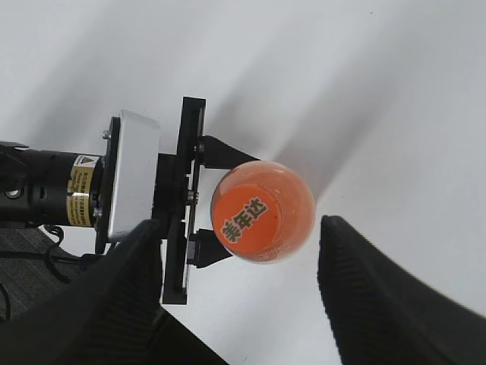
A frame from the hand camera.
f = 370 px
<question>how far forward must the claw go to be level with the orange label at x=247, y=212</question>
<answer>~40 millimetres</answer>
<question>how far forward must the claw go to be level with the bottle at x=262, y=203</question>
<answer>~42 millimetres</answer>
